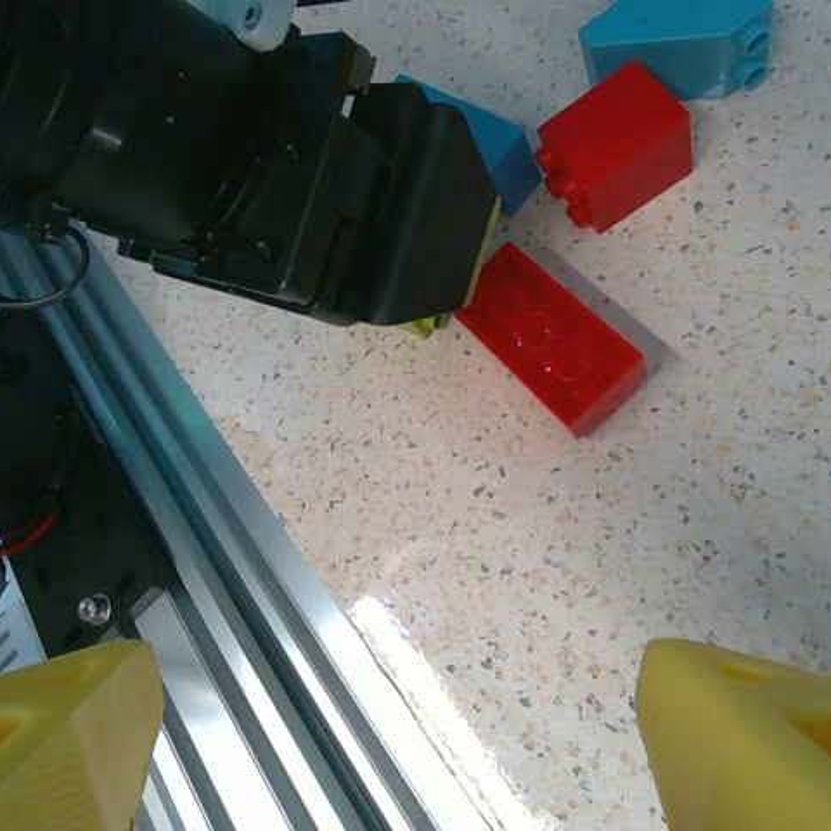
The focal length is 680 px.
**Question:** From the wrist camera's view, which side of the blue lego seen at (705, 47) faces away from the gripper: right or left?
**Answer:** right

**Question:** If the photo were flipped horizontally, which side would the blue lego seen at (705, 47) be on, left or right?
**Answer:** left

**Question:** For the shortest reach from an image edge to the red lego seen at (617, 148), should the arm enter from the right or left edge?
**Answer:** right

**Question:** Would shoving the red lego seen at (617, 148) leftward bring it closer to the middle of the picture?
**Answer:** yes

